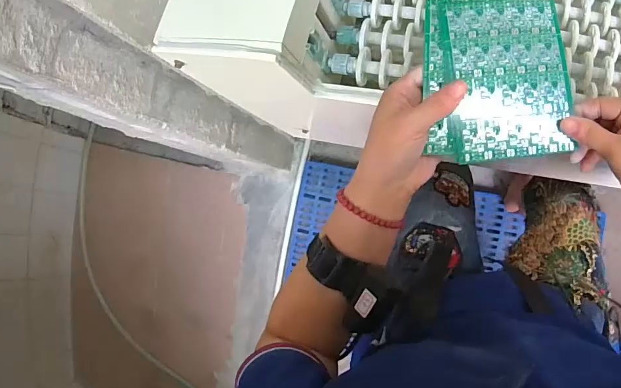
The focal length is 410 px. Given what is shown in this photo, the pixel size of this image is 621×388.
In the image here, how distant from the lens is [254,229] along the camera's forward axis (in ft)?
4.922

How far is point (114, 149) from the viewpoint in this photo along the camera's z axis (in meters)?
1.927

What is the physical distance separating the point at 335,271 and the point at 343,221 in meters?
0.046

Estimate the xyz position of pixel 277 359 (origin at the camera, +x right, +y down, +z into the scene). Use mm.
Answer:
(-37, 147, 343)

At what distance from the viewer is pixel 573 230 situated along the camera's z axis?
1.794ft

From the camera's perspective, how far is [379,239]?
347mm

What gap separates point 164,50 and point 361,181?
0.763 ft

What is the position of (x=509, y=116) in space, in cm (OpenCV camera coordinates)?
(16.0, -6.3, 29.6)

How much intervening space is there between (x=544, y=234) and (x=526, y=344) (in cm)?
35.3

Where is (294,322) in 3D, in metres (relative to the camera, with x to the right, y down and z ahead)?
(-0.020, 0.122, 0.374)

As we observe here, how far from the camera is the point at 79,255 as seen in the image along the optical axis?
6.399 feet

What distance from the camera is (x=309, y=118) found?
132.7 centimetres

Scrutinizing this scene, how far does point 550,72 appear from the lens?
0.933 ft

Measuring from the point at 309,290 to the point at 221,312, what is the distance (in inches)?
50.49

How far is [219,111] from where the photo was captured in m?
0.947

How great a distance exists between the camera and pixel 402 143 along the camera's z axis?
1.021 feet
